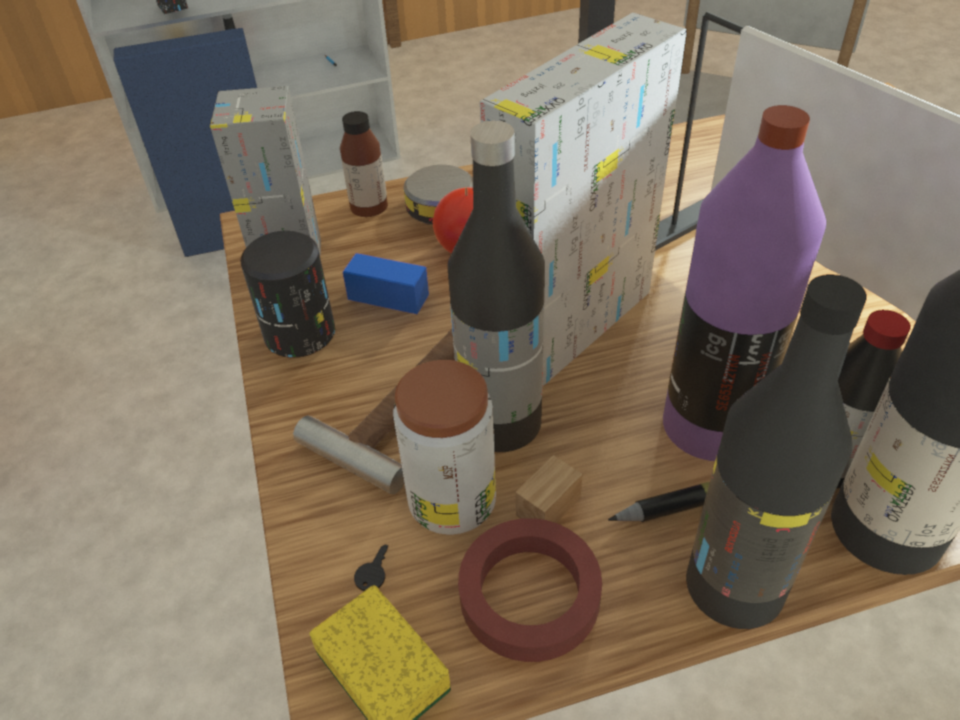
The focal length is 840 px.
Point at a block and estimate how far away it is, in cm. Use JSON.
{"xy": [386, 283], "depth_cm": 87.5}
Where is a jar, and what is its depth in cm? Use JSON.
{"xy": [446, 445], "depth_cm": 61.3}
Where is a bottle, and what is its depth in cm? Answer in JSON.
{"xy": [777, 467], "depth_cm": 50.2}
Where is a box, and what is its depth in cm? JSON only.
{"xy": [593, 172], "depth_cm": 69.5}
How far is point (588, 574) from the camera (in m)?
0.644
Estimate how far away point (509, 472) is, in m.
0.744
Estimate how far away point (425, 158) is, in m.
2.836
